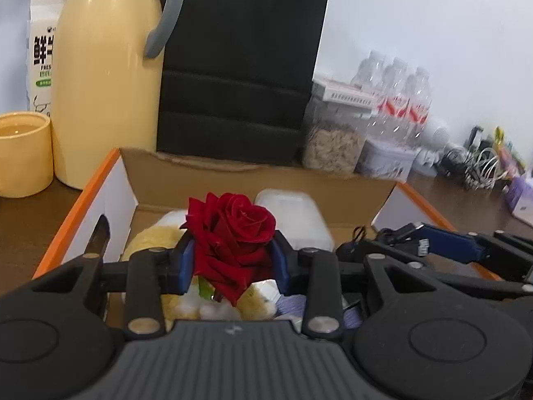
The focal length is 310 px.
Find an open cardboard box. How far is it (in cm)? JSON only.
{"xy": [257, 170], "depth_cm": 31.1}
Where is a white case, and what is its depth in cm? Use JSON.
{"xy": [292, 211], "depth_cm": 29.0}
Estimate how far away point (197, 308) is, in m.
0.15
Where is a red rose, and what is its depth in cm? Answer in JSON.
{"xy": [231, 232], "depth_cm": 13.2}
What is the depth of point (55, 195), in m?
0.31
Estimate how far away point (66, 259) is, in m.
0.15
